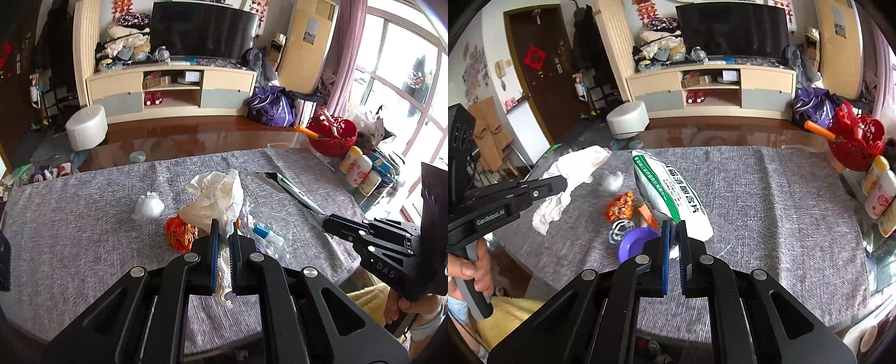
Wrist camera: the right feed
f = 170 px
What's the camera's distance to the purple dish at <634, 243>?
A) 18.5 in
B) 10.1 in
B

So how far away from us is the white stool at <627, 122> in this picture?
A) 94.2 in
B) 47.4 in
B

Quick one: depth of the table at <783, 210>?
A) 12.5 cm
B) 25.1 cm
B

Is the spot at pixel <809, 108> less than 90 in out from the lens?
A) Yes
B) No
A

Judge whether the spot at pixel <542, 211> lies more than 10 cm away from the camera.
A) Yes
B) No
A

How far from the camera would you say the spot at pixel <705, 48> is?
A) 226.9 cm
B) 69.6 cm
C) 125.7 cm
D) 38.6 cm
C

